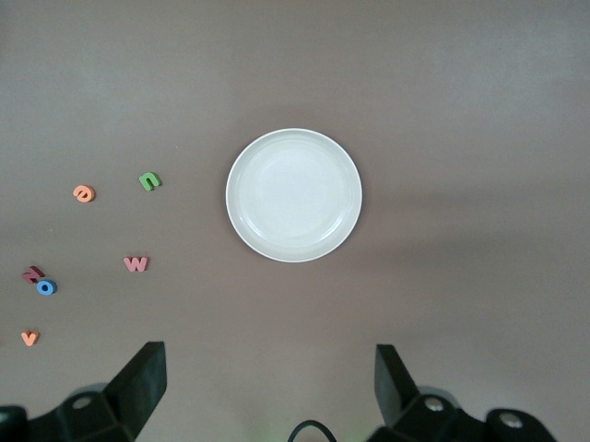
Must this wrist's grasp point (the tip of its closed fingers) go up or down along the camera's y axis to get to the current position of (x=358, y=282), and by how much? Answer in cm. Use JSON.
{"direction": "down", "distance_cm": 3.7}

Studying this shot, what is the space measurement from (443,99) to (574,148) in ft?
0.714

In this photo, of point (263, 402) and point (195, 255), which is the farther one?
point (263, 402)

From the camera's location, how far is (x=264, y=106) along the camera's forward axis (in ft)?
1.670

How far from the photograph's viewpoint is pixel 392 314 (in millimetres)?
593

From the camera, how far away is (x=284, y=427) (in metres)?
0.651

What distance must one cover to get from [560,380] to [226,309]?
601 millimetres

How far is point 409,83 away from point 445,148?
110 mm

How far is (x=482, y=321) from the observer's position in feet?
1.965

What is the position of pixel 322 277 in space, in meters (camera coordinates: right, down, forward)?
(0.040, 0.089, 0.576)

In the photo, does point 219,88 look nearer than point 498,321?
Yes

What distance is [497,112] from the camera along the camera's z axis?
516mm

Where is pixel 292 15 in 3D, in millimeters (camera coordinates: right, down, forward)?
(-6, -282, 481)

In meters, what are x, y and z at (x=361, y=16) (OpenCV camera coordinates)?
(0.088, -0.282, 0.482)

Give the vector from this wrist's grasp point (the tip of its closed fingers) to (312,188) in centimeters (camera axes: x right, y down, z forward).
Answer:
(3.4, -11.1, 37.1)

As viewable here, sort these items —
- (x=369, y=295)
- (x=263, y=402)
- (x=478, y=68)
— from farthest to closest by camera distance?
(x=263, y=402) > (x=369, y=295) > (x=478, y=68)

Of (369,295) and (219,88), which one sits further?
(369,295)

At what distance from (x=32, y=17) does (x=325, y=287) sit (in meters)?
0.564

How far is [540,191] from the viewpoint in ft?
1.793

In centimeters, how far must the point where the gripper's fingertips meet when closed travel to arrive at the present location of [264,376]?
50.7

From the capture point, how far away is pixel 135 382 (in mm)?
122

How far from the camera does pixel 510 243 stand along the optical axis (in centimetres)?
56.5

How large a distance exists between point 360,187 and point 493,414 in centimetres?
43.1

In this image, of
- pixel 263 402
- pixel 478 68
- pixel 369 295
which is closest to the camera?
pixel 478 68

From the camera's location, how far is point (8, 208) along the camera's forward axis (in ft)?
1.767

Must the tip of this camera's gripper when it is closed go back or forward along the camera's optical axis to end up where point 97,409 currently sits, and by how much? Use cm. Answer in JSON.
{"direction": "back", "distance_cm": 6.0}

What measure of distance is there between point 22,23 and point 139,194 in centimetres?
26.9
